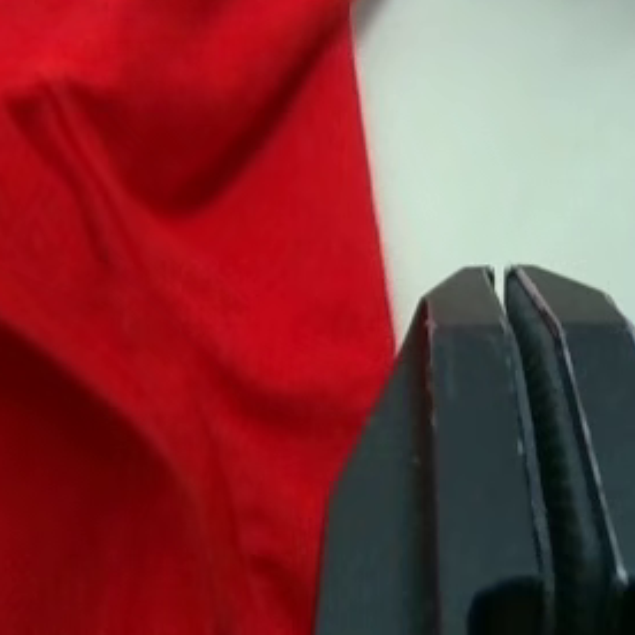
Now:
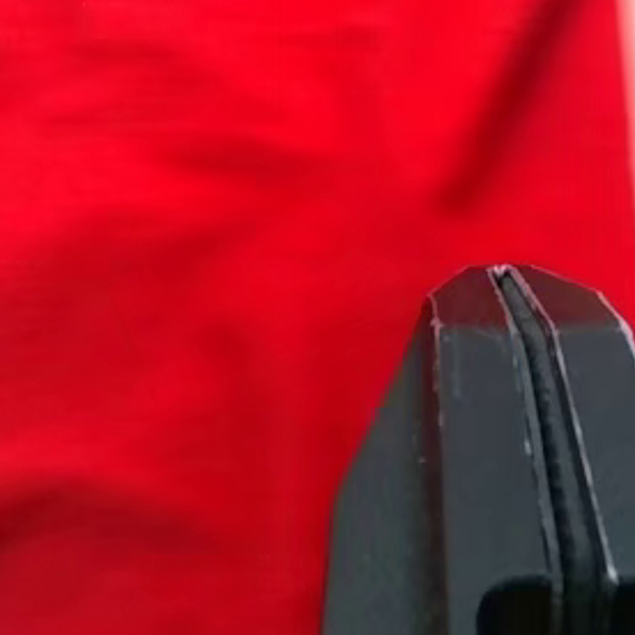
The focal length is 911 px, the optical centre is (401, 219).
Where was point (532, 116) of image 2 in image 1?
[264, 148]
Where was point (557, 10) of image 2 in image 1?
[293, 38]
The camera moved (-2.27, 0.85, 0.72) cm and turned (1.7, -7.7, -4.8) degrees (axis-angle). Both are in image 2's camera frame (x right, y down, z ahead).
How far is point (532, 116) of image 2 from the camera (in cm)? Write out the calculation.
Same point in image 1: (264, 148)
Lens distortion: small
With the camera's turn undone = (264, 148) rotated by (-1.7, 7.7, 4.8) degrees = (393, 170)
Disparity in x = 393 - 532 = -139 px
Pixels from centre = 393 - 401 = -8 px
Depth = (focal length × move right - pixels from centre × move ahead) / disparity = (911 × (-2.27) - (-8) × 0.72) / (-139) = (-2067.97 - (-5.76)) / (-139) = -2062.21 / (-139) = 14.8 cm
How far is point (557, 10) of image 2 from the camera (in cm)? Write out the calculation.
Same point in image 1: (293, 38)
Lens distortion: small
With the camera's turn undone = (293, 38) rotated by (-1.7, 7.7, 4.8) degrees = (430, 64)
Disparity in x = 430 - 557 = -127 px
Pixels from centre = 430 - 401 = 29 px
Depth = (focal length × move right - pixels from centre × move ahead) / disparity = (911 × (-2.27) - 29 × 0.72) / (-127) = (-2067.97 - 20.88) / (-127) = -2088.85 / (-127) = 16.4 cm
